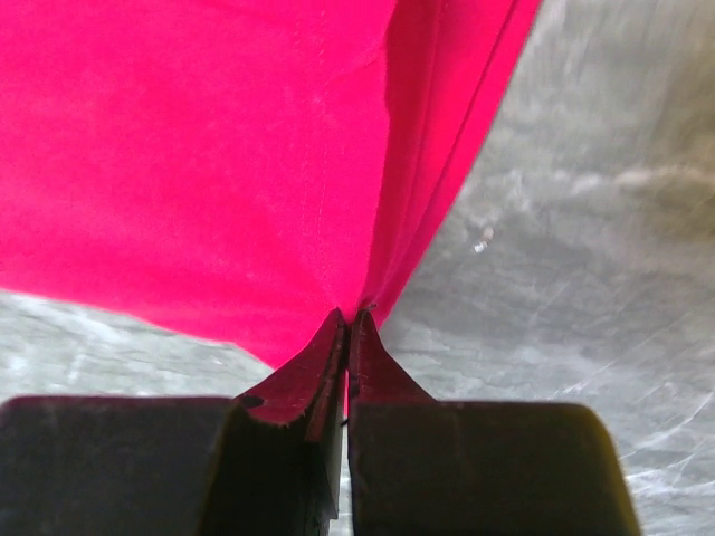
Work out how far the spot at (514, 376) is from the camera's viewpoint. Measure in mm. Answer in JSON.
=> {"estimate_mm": 169}
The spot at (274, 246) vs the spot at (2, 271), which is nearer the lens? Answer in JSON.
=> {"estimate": "spot at (274, 246)"}
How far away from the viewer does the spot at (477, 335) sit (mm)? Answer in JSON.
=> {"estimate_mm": 159}
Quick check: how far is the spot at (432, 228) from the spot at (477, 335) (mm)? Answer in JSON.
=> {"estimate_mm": 48}
